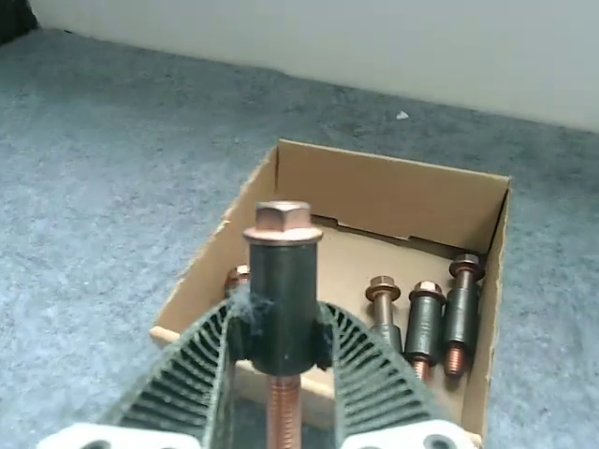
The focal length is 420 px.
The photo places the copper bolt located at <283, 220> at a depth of 104 mm.
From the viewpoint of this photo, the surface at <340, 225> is 294 mm away.
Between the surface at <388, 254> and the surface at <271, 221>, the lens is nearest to the surface at <271, 221>.
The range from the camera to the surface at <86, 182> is 356 mm.
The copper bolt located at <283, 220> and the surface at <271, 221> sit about 3 mm from each other.
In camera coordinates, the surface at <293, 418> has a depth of 116 mm.
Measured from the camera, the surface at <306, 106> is 410 mm away.
